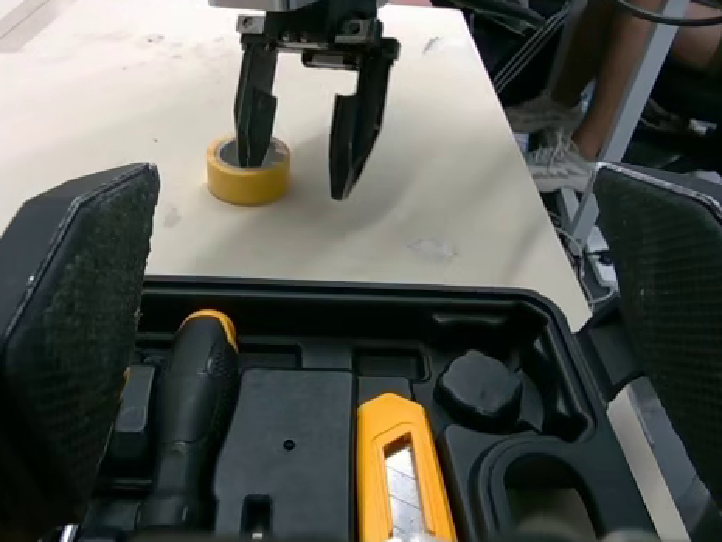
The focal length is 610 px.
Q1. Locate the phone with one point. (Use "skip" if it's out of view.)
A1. skip

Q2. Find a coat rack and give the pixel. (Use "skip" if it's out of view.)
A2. skip

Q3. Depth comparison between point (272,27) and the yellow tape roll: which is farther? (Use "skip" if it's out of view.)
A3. Farther: the yellow tape roll

